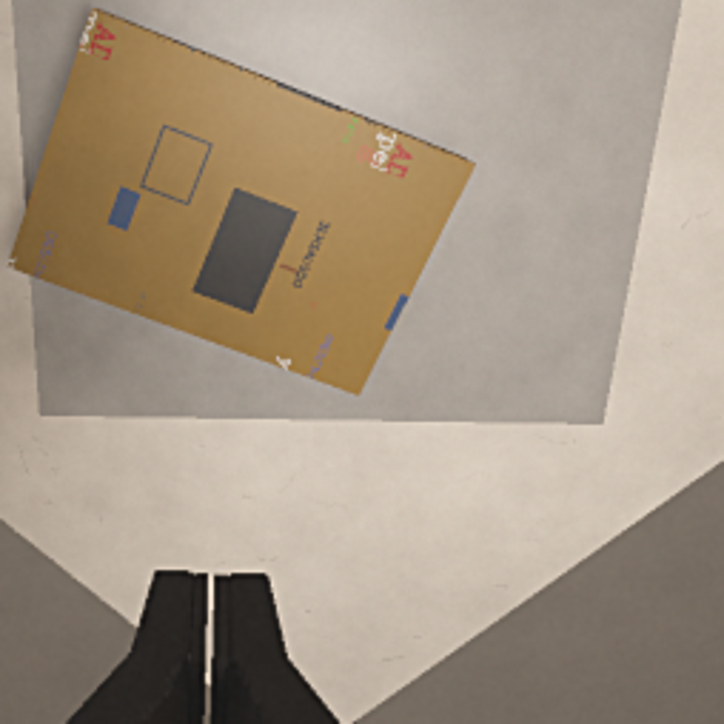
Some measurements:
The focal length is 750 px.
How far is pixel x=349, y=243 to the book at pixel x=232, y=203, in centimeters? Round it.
6 centimeters
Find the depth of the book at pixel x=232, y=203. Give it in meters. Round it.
0.34 meters
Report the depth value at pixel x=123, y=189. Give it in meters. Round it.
0.33 meters
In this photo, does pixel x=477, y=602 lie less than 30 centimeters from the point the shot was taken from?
no
